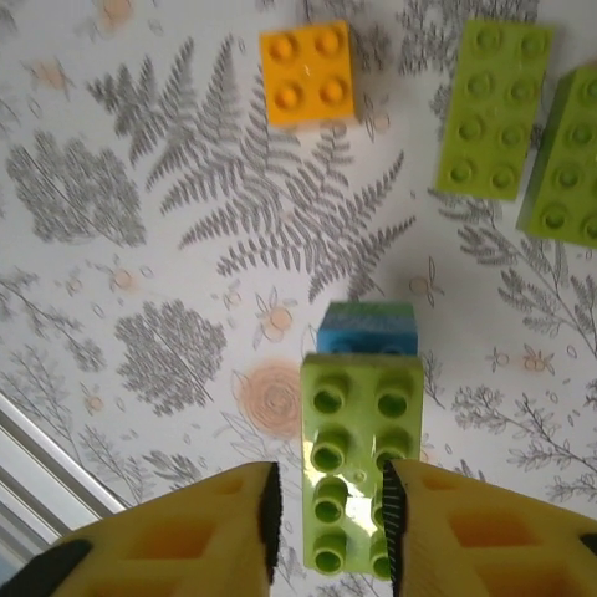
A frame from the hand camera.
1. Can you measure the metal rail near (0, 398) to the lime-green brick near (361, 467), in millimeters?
~236 millimeters
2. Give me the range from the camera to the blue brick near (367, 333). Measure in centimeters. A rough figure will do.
~14 centimeters
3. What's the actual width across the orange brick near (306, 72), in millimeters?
~31 millimeters
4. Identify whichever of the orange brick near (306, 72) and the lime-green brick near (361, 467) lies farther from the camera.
the orange brick
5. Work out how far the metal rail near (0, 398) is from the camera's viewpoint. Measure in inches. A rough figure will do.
~10 inches
